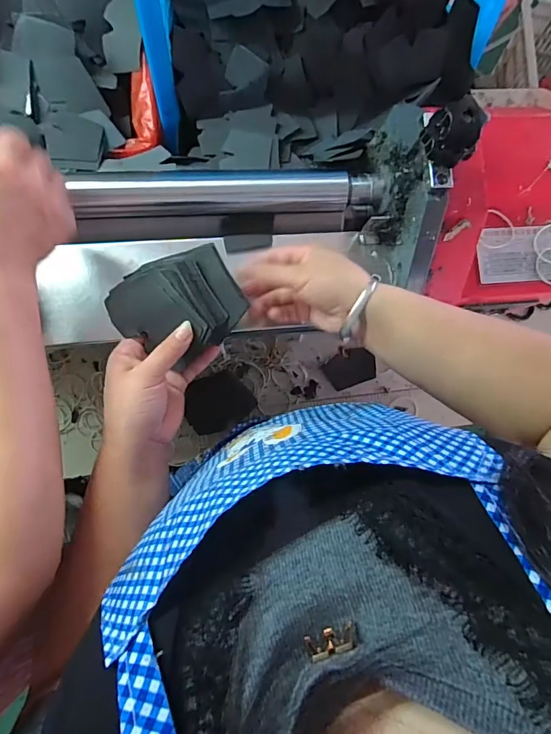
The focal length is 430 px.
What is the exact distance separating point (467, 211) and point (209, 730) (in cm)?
43.8

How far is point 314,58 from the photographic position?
1.702 feet

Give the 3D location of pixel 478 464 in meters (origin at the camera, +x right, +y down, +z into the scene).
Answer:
(0.107, 0.052, 0.225)

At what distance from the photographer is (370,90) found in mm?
539

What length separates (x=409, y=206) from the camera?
16.65 inches

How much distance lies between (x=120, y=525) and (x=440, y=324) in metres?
0.30

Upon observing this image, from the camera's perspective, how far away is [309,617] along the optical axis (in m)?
0.20

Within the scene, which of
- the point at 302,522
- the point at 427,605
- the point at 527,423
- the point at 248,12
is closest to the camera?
the point at 427,605

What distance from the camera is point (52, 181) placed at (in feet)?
1.08

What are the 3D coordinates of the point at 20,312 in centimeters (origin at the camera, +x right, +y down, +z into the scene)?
(-18.9, -4.0, 31.6)

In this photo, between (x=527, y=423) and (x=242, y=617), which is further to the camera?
(x=527, y=423)

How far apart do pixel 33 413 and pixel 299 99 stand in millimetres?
486

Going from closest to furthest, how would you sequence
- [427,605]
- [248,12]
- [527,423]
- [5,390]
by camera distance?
[427,605]
[5,390]
[527,423]
[248,12]

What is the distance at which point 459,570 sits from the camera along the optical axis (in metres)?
0.18

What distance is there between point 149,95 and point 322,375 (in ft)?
1.39

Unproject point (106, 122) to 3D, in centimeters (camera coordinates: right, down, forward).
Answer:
(-20.5, -29.8, 51.8)

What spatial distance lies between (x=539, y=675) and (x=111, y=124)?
62.5cm

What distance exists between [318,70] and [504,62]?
2.439 ft

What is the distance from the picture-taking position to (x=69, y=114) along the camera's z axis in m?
0.51

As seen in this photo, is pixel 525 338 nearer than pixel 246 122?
Yes

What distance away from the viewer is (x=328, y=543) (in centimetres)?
21.6

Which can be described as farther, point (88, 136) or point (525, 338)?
point (88, 136)

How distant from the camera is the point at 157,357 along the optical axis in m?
0.35
